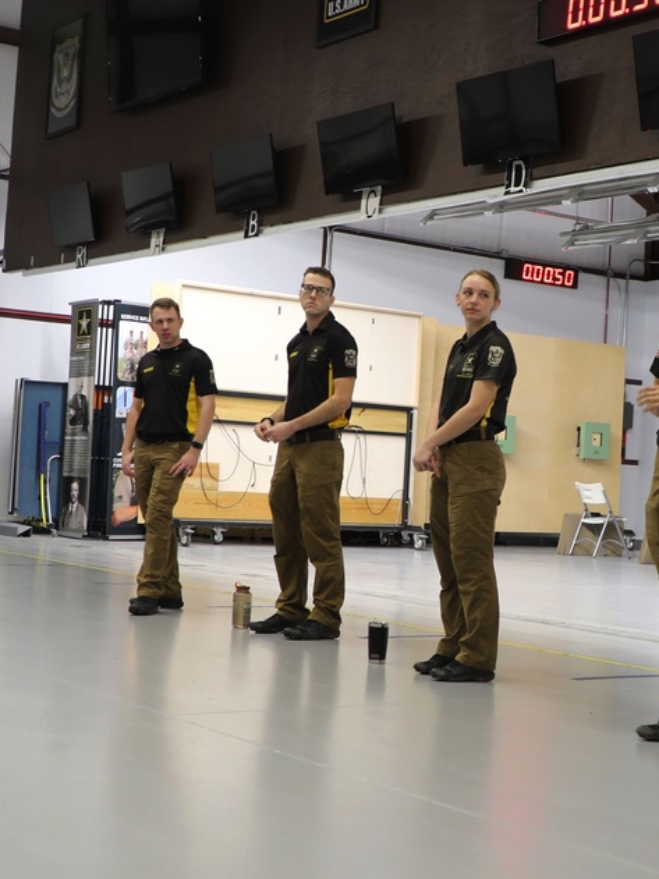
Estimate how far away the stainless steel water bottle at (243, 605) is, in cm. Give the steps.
Edge pixels: (242, 583), (241, 629)
Actual span: about 23.4 cm
Span in pixels = sqrt((242 - 241)^2 + (629 - 583)^2) = 46 px
Focal length: about 1170 px
Distance = focal length * actual span / span in pixels = 1170 * 23.4 / 46 = 595.2 cm
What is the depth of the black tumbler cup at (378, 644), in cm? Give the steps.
Edge pixels: (379, 621), (376, 661)
Actual span: about 17.8 cm
Span in pixels = sqrt((379 - 376)^2 + (661 - 621)^2) = 40 px
Distance = focal length * actual span / span in pixels = 1170 * 17.8 / 40 = 520.6 cm
